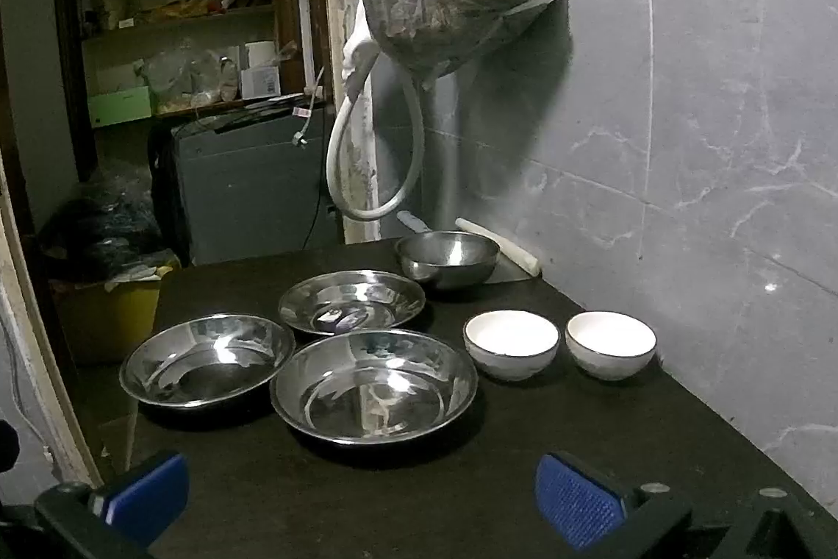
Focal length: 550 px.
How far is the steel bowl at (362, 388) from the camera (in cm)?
44.1
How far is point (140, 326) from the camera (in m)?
1.939
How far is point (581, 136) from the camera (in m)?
0.545
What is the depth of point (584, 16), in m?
0.477
